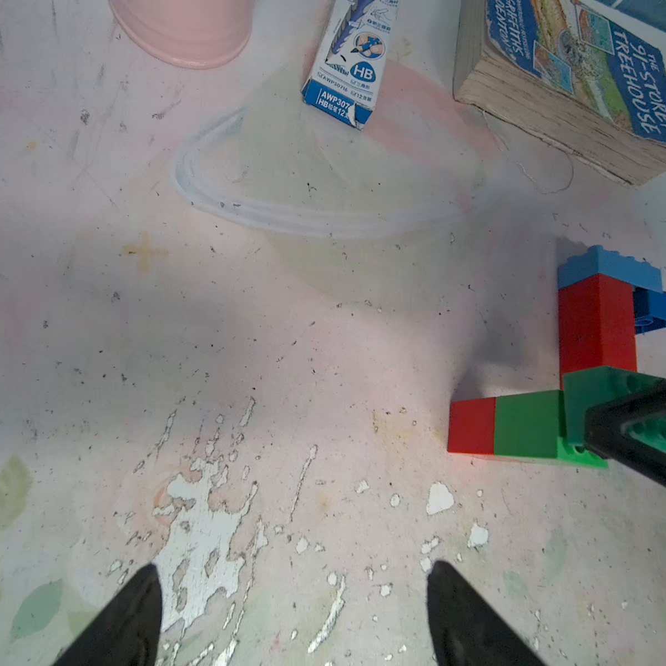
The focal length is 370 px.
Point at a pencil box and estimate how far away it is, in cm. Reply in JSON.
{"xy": [344, 70], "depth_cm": 26.1}
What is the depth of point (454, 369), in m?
0.259
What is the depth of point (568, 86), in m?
0.287
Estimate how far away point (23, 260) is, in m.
0.203
